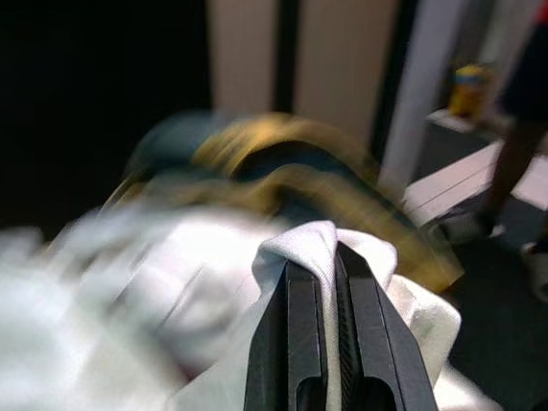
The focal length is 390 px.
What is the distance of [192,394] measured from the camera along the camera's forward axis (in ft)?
0.329

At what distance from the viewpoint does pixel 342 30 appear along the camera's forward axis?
0.867 meters

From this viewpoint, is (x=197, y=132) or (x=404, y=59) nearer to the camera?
(x=197, y=132)

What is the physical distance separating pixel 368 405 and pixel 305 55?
0.861 metres

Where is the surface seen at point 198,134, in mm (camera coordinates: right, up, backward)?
(-47, 43, -240)

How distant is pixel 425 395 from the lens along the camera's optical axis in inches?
2.56

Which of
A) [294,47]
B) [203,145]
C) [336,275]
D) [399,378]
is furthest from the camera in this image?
[294,47]

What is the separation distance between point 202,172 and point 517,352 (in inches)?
40.02

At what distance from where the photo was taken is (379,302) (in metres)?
0.080

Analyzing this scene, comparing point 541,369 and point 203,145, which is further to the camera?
point 541,369

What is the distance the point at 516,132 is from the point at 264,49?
2.526 feet

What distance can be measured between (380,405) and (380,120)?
106.6 cm

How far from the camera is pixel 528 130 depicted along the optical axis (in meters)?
1.062

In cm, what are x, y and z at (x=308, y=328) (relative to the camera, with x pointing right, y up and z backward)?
(0.7, -2.4, -7.5)

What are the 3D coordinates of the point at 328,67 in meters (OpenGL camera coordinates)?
(0.125, 0.315, -0.890)

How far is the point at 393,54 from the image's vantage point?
38.15 inches

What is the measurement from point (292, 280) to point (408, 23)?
1.017 m

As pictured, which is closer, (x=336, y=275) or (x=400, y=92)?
(x=336, y=275)

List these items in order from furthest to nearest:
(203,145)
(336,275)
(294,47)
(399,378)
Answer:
(294,47) → (203,145) → (336,275) → (399,378)

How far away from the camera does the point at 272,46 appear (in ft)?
2.652

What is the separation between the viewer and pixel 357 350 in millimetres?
71

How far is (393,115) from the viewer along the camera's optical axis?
1.056m

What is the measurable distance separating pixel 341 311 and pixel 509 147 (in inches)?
49.13
